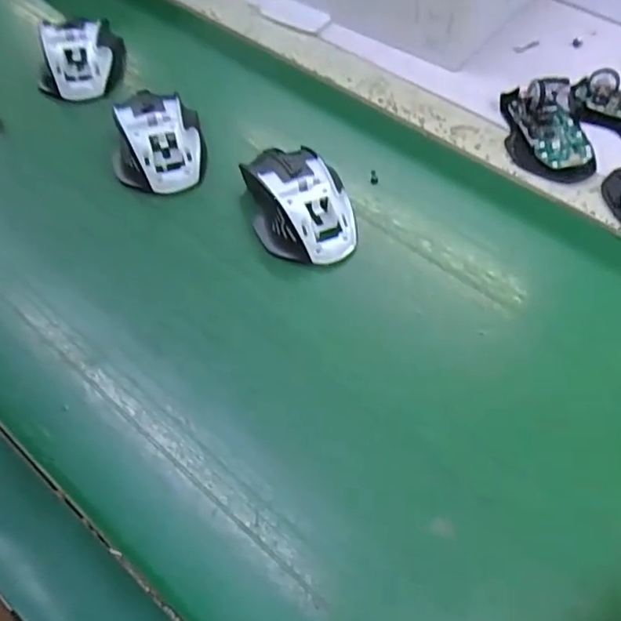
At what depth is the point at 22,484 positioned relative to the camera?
31.4 cm

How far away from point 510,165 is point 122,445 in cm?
37.5

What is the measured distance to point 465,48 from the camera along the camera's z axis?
0.559m

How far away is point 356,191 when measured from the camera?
1.506 ft

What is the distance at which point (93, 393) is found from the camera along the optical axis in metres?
0.344

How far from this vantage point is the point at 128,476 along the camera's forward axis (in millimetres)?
320

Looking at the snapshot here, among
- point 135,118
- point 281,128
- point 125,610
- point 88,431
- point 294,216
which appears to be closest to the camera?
point 125,610

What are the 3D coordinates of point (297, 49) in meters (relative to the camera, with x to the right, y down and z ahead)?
(-0.013, -0.264, 0.573)

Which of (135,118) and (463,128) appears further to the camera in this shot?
(463,128)

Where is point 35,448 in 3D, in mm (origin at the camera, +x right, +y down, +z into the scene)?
(-162, 81, 334)

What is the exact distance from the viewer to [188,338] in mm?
382

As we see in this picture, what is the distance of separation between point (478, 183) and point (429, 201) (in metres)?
0.047

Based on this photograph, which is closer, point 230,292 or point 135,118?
point 230,292

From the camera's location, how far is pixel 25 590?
0.277 m

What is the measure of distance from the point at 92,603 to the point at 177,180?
0.300 m

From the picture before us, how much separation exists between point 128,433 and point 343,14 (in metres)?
0.492

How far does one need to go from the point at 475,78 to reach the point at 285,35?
7.82 inches

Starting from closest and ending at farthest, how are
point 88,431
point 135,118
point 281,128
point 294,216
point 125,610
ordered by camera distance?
point 125,610, point 88,431, point 294,216, point 135,118, point 281,128

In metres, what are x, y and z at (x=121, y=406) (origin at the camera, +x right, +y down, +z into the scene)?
(-0.113, 0.057, 0.339)

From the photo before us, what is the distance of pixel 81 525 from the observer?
0.308m

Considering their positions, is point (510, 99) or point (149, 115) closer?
point (149, 115)

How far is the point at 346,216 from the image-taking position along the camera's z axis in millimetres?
421

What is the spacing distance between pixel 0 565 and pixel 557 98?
1.831ft
